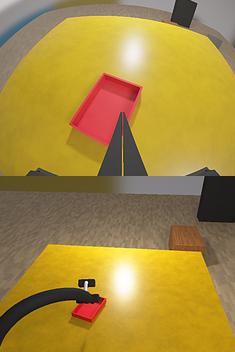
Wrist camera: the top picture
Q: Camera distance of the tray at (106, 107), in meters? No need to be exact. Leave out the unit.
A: 0.25
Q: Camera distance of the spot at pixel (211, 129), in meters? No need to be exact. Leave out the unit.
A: 0.20
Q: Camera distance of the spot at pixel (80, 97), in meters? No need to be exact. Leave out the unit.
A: 0.27
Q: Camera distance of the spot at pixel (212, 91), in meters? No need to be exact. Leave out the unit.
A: 0.28
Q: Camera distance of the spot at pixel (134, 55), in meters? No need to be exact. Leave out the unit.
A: 0.36
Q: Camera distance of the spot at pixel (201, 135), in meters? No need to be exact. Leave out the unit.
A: 0.20
